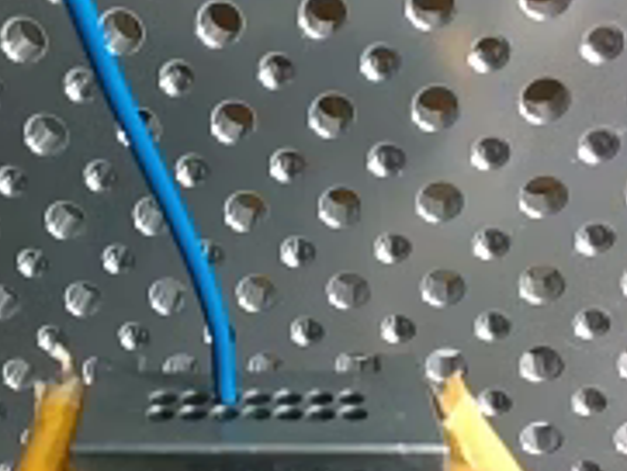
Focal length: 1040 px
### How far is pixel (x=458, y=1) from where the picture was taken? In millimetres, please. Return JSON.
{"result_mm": 197}

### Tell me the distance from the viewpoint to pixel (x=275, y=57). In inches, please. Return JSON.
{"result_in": 8.1}

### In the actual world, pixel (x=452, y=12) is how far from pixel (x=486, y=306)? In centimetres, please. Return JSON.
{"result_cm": 6.4}

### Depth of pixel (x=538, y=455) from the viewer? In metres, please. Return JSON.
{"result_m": 0.242}

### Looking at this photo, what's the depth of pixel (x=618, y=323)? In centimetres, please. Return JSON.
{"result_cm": 22.5}

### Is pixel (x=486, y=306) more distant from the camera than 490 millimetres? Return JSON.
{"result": false}

